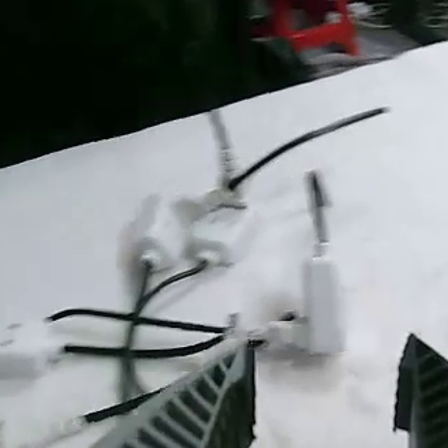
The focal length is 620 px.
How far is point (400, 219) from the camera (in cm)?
41.0
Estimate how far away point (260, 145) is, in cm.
48.9
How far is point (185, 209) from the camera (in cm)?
39.6
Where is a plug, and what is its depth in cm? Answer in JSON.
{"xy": [22, 350], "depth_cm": 32.4}
